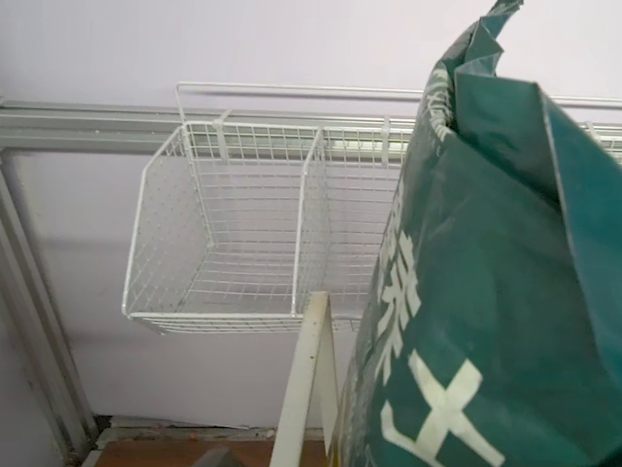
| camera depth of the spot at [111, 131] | 52 centimeters |
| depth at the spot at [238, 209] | 56 centimeters |
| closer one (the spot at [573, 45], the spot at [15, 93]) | the spot at [573, 45] |
